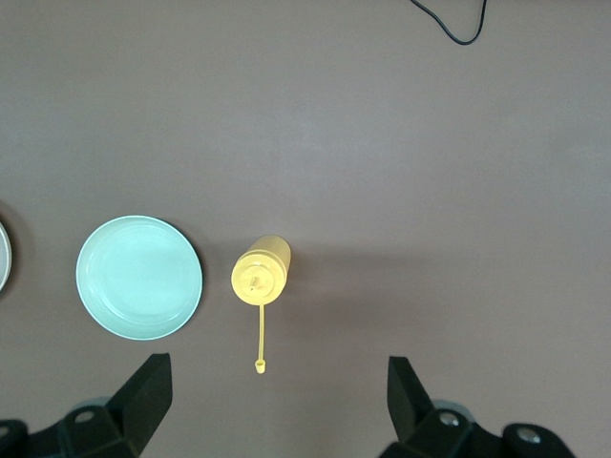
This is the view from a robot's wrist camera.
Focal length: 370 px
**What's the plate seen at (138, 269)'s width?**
19.6 cm

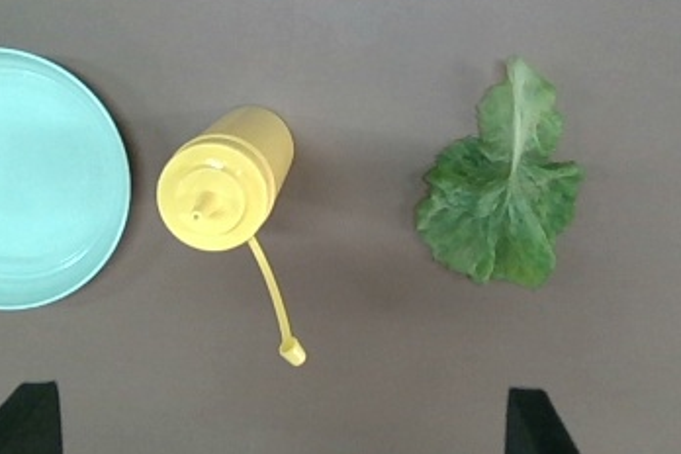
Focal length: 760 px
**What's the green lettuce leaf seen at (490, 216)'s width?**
10.6 cm

